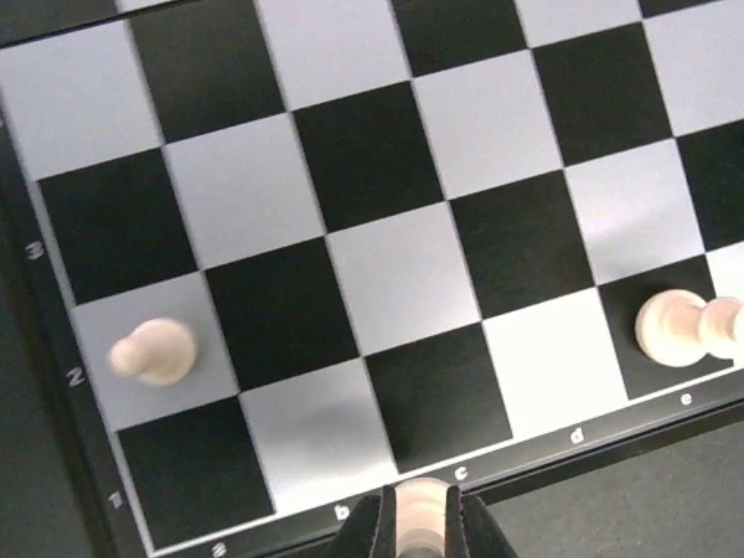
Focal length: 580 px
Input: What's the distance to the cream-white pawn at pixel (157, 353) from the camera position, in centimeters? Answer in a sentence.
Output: The distance from the camera to the cream-white pawn at pixel (157, 353) is 12.6 cm.
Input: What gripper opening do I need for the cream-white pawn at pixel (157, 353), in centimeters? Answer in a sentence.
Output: The estimated width of the cream-white pawn at pixel (157, 353) is 1.6 cm.
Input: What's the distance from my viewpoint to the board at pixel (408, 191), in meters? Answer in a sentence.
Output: The distance from the camera to the board at pixel (408, 191) is 0.144 m.
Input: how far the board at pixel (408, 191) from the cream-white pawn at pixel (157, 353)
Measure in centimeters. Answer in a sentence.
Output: The actual distance between the board at pixel (408, 191) and the cream-white pawn at pixel (157, 353) is close to 7.0 cm.
